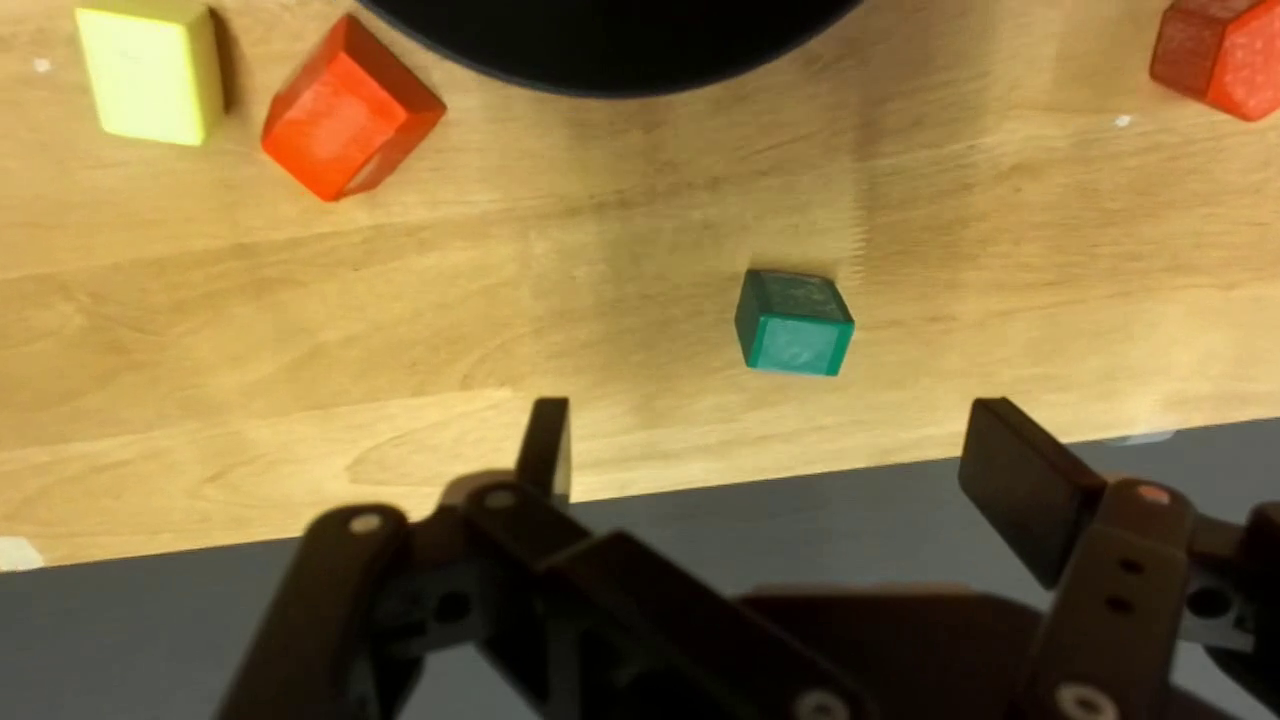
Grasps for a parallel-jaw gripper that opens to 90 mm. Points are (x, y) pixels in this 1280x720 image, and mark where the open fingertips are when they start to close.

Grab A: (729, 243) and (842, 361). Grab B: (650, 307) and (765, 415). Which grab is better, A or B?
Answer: A

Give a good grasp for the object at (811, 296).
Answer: [[704, 373], [878, 237]]

